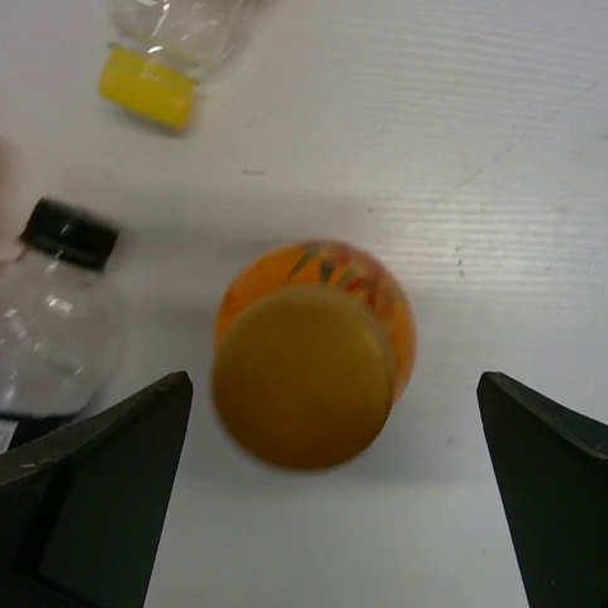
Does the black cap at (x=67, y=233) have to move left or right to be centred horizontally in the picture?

Right.

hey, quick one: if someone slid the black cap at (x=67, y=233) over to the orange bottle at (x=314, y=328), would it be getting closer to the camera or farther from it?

Closer.

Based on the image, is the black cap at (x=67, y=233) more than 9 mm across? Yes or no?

Yes.

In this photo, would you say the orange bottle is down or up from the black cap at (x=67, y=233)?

Down.

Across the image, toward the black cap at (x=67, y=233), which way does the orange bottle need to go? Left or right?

Left.

